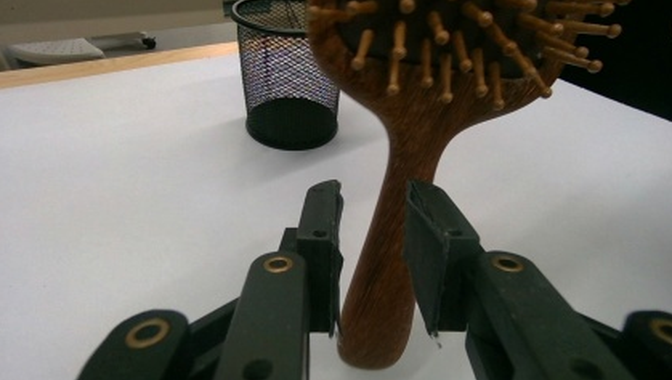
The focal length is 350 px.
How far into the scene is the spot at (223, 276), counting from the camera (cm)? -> 19.5 cm
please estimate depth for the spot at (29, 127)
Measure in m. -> 0.283 m
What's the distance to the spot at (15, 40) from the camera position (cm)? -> 108.0 cm
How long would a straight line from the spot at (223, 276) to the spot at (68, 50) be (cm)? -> 184.3 cm
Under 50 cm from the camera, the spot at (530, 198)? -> yes
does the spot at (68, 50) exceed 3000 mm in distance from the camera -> no
